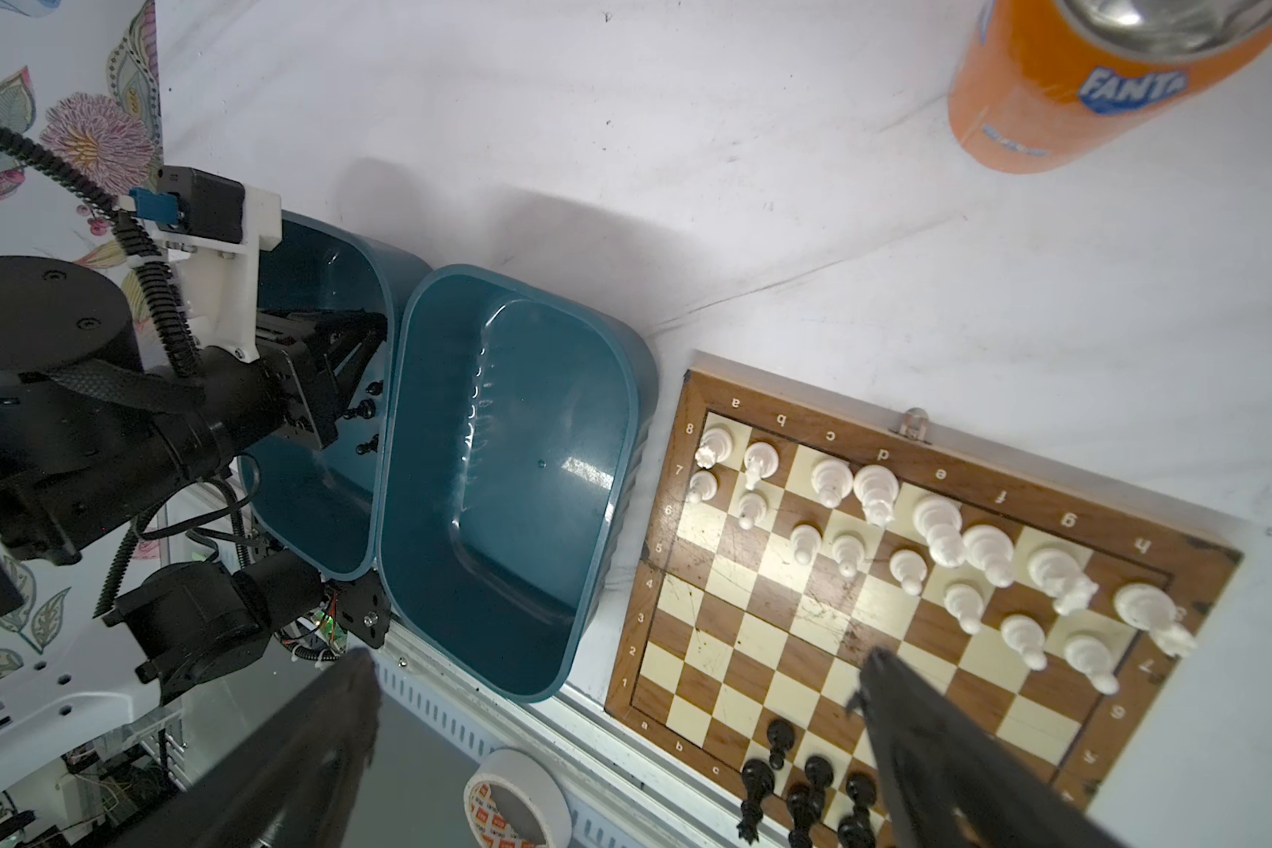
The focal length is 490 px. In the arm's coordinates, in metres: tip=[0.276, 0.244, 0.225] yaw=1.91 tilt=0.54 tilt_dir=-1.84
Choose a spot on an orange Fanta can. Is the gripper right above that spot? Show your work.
Orange Fanta can: pixel (1058, 91)
Spot straight below the gripper: (768, 435)
Gap right in the picture ≈ 0.084 m
Gap up in the picture ≈ 0.120 m
Picture right, in the arm's axes = (cos(yaw), sin(yaw)) = (cos(1.91), sin(1.91)) = (-0.333, 0.943)
Picture up, in the arm's axes = (-sin(yaw), cos(yaw)) = (-0.943, -0.333)
Move = gap right × picture right + gap up × picture up = 0.084 × (-0.333, 0.943) + 0.120 × (-0.943, -0.333) = (-0.141, 0.039) m
Target = tip + move = (0.276, 0.244) + (-0.141, 0.039) = (0.135, 0.283) m
Distance to move = √((-0.141)² + 0.039²) = 0.146 m
Lined up (within 0.02 m)? 0.146 ≥ 0.02, so no
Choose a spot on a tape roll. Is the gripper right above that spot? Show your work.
Tape roll: pixel (515, 807)
Spot straight below the gripper: (768, 435)
Gap right in the picture ≈ -0.198 m
Gap up in the picture ≈ -0.338 m
Picture right, in the arm's axes = (cos(yaw), sin(yaw)) = (cos(1.91), sin(1.91)) = (-0.333, 0.943)
Picture up, in the arm's axes = (-sin(yaw), cos(yaw)) = (-0.943, -0.333)
Move = gap right × picture right + gap up × picture up = -0.198 × (-0.333, 0.943) + (-0.338) × (-0.943, -0.333) = (0.385, -0.074) m
Target = tip + move = (0.276, 0.244) + (0.385, -0.074) = (0.661, 0.170) m
Distance to move = √(0.385² + (-0.074)²) = 0.392 m
Lined up (within 0.02 m)? 0.392 ≥ 0.02, so no
